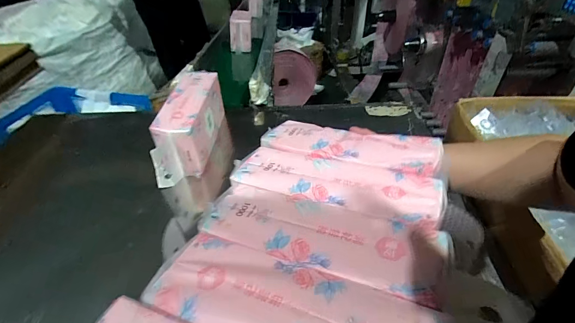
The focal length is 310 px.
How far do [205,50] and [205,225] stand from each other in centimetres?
95.8

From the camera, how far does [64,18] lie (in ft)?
6.626

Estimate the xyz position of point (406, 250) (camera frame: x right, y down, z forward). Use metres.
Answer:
(0.111, 0.083, 0.294)

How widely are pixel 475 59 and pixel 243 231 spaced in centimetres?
120.1

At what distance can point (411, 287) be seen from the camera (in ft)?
0.871

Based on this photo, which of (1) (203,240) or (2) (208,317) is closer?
(2) (208,317)

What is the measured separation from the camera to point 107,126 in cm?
94.2

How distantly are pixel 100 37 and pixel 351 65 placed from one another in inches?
66.87

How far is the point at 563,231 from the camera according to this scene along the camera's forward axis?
0.554m

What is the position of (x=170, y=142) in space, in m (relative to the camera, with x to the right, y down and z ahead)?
(-0.236, -0.038, 0.635)

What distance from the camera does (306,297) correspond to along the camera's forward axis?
10.43 inches

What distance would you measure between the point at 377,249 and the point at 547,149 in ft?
0.917

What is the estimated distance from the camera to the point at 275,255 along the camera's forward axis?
12.09 inches

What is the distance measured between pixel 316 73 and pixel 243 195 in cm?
208.3

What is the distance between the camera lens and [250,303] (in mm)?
266

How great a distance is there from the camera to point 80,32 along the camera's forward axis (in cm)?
203.7

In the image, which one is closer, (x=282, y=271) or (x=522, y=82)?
(x=282, y=271)

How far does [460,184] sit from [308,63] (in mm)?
1915

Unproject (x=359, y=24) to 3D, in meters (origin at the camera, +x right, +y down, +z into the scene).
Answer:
(0.453, -0.860, 1.971)

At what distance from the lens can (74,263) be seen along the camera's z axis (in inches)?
20.60

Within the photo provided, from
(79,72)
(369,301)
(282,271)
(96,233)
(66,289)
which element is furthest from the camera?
(79,72)

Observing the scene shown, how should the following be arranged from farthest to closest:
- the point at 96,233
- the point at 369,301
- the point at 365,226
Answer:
the point at 96,233 > the point at 365,226 > the point at 369,301

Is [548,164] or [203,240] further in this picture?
[548,164]
